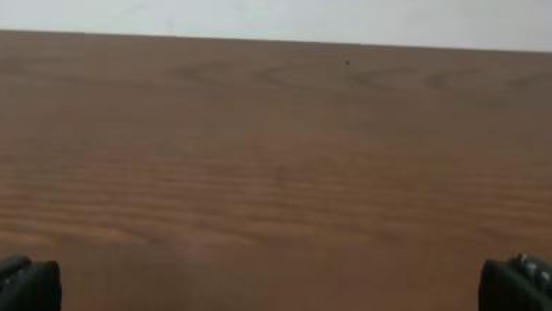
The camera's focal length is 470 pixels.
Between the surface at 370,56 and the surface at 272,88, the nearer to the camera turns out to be the surface at 272,88.
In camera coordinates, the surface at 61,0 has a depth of 54.3 cm.
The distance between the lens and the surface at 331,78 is 52.8 cm.
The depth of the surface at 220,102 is 46.5 cm.
